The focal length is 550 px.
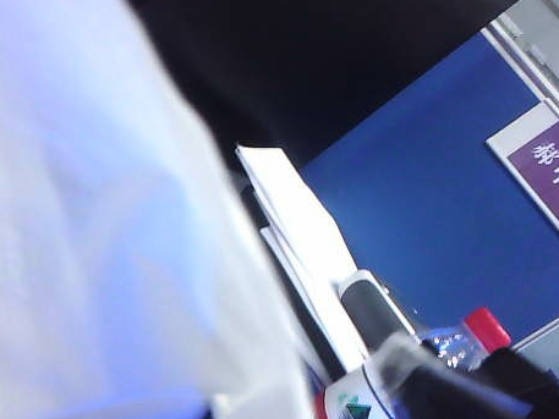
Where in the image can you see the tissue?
[36, 222]

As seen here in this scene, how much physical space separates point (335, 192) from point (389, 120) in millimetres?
112

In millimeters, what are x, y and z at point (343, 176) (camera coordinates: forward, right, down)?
(700, 80, -42)

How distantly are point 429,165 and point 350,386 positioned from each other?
353 millimetres

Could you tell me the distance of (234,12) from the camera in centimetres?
45.7

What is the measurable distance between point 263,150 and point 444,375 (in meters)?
0.424

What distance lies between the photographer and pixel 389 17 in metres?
0.544

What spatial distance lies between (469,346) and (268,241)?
7.11 inches

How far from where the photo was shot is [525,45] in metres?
0.702

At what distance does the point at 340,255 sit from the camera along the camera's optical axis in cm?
62.2

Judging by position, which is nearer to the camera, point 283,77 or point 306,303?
point 306,303

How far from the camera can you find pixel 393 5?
534mm

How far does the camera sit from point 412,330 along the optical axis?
1.543 feet

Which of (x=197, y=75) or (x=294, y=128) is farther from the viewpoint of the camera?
(x=294, y=128)

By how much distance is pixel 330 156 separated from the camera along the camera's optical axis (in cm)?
70.5

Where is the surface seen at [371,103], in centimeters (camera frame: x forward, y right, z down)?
(64.8, 10.8, -12.5)

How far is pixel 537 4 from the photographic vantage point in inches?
28.40

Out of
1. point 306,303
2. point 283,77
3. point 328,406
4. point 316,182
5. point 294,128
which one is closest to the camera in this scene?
point 328,406
